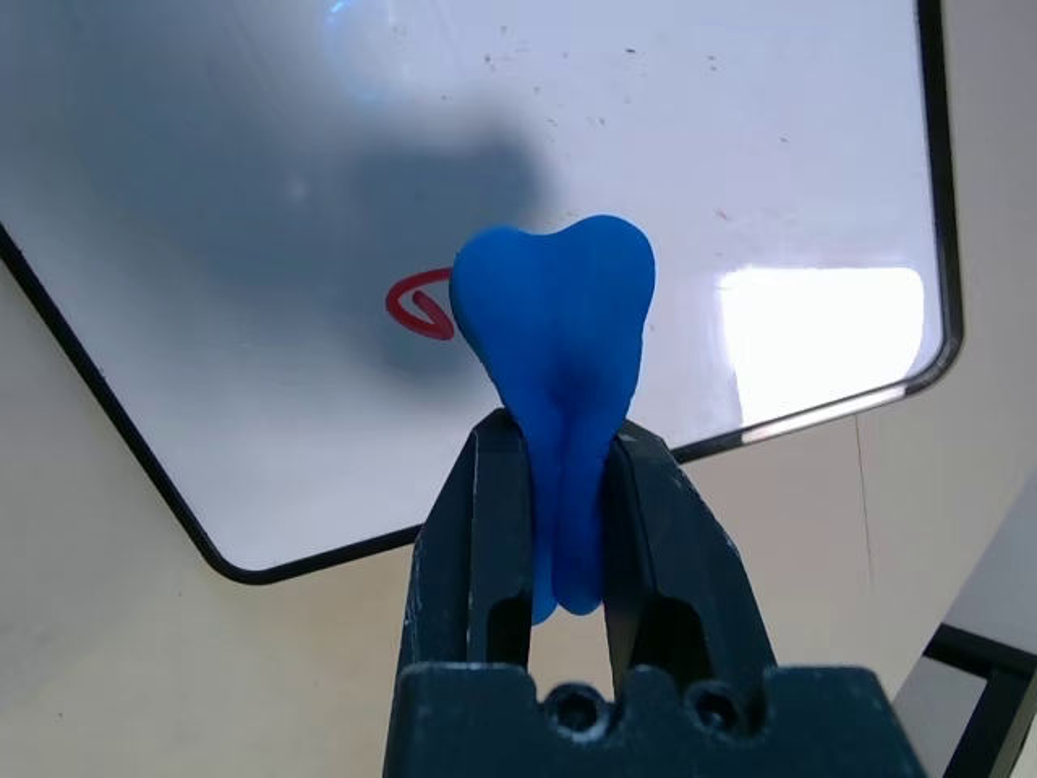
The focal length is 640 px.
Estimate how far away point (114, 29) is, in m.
0.140
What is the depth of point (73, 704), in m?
0.159
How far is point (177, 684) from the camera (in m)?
0.173
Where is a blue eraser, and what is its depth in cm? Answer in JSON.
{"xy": [548, 307], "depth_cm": 10.1}
